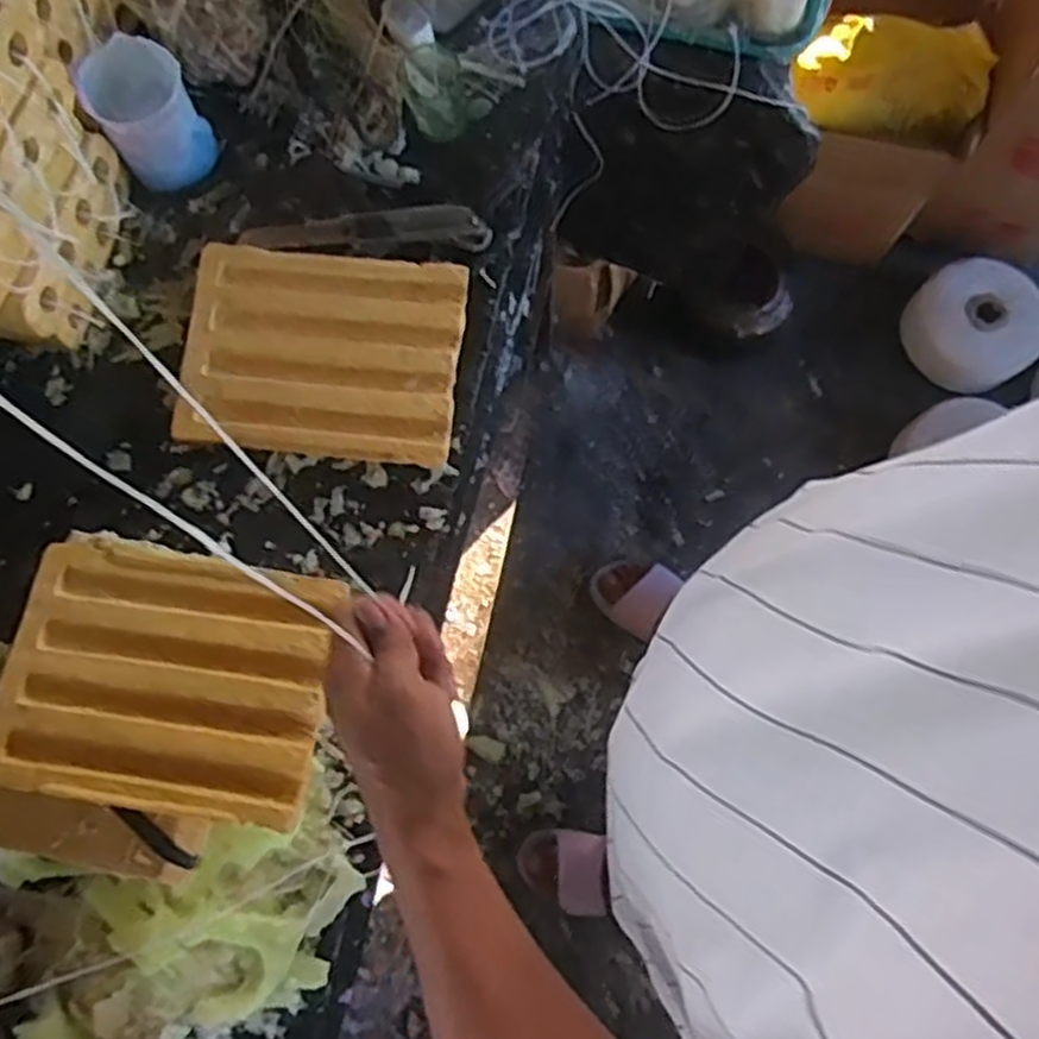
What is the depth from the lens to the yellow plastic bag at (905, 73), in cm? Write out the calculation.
Edge pixels: (791, 67), (990, 87)
True span across the line of sight ≈ 27.2 cm
Span in pixels = sqrt((990 - 791)^2 + (87 - 67)^2) = 200 px
Focal length ≈ 880 px
Depth = focal length * true span / span in pixels = 880 * 27.2 / 200 = 119.7 cm
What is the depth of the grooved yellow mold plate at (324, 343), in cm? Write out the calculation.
Edge pixels: (185, 341), (457, 369)
True span across the line of sight ≈ 21.4 cm
Span in pixels = sqrt((457 - 185)^2 + (369 - 341)^2) = 273 px
Depth = focal length * true span / span in pixels = 880 * 21.4 / 273 = 69.0 cm
